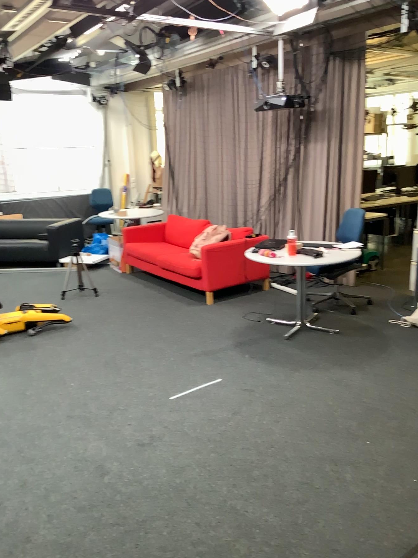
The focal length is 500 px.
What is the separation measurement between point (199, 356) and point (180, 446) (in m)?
1.28

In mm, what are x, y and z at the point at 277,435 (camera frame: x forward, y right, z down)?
(2901, 393, 897)

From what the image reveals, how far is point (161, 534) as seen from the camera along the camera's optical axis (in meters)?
2.18

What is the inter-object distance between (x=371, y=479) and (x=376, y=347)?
1764 mm

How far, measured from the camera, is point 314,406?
3.20 meters

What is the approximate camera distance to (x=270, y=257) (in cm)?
427

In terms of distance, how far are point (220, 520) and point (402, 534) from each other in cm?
78

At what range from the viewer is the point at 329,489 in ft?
7.92

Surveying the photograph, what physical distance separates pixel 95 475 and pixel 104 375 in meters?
1.21

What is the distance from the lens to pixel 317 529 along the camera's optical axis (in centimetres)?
217

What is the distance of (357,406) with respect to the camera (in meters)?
3.17

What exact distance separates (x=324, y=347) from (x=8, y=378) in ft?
8.14

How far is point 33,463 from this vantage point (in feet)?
8.90

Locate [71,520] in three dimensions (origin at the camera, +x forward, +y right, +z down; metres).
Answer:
(2.29, -0.62, 1.09)

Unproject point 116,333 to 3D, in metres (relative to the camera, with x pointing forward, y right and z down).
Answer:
(4.65, -0.85, 0.50)

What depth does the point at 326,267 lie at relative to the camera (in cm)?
416

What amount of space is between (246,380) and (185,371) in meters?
0.49

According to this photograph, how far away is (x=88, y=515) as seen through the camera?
231 centimetres
